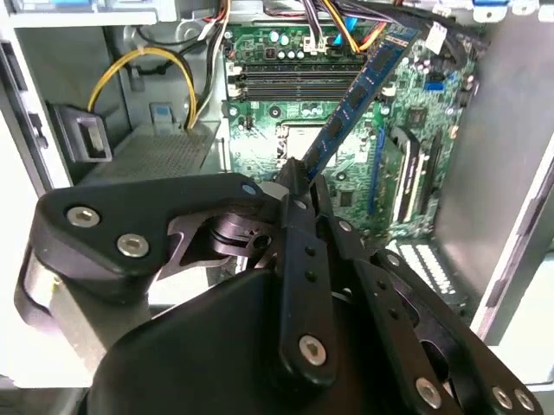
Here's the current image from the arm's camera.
Prompt: The surface at [411, 365] is how far from the camera?
Response: Around 7.0 centimetres.

Prompt: Can you measure the ram at [357, 94] to the green motherboard at [286, 129]?
Response: Around 22.1 centimetres.

Prompt: Check the photo: how much farther is the surface at [475, 247] than the ram at [357, 94]?
Response: Around 19.7 centimetres.

Prompt: Tell me the distance between the camera and the green motherboard at [286, 129].
Response: Around 36.1 centimetres.

Prompt: Identify the one closer to the camera: the surface at [477, 50] or the surface at [249, 309].
Response: The surface at [249, 309].

Prompt: Straight-line distance, the surface at [246, 196] to the surface at [411, 365]?
Response: Around 6.7 centimetres.

